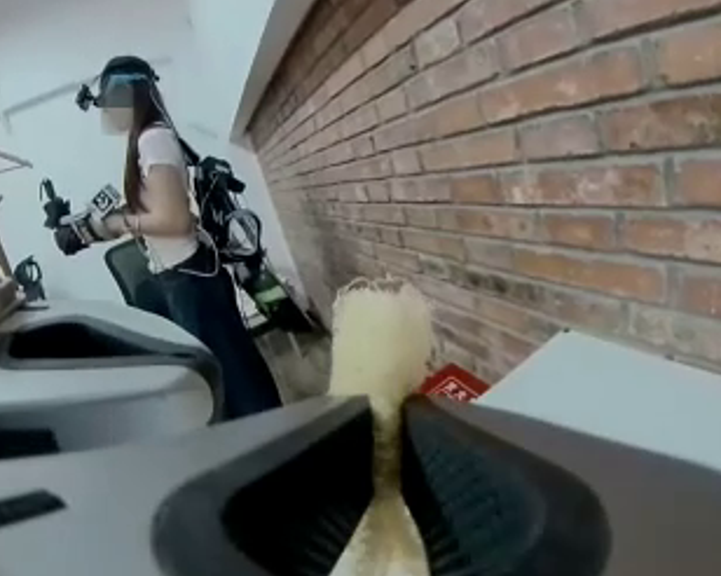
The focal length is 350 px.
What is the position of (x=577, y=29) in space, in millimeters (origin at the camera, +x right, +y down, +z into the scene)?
(228, -265, 268)

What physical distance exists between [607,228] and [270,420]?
42.3 centimetres

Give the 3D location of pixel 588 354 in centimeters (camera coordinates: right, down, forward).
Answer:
(29.9, 9.8, 42.1)

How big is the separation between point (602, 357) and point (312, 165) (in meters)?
1.107

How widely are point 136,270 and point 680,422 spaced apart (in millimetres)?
2523

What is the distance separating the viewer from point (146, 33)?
6.196ft

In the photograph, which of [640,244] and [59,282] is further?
[59,282]

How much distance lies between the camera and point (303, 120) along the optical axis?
1.145 meters

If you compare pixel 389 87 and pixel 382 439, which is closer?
pixel 382 439

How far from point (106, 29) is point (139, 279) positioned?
69.85 inches

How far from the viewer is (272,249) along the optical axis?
247.4cm

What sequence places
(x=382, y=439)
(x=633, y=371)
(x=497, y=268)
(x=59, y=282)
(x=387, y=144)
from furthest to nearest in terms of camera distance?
(x=59, y=282) > (x=387, y=144) > (x=497, y=268) > (x=633, y=371) > (x=382, y=439)

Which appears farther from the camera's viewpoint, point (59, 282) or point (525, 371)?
point (59, 282)

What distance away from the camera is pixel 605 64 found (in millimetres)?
264

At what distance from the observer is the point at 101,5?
1.707 m

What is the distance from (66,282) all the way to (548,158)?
286.3 cm

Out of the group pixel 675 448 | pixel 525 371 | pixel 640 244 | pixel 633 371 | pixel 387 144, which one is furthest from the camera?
pixel 387 144

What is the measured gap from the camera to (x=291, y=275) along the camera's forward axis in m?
2.549

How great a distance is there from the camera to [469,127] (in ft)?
1.582

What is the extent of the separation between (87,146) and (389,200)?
2352 millimetres

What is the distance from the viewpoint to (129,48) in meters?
1.880

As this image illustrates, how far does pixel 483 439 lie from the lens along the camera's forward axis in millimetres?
80

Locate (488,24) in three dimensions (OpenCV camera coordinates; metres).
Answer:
(0.164, -0.338, 0.359)
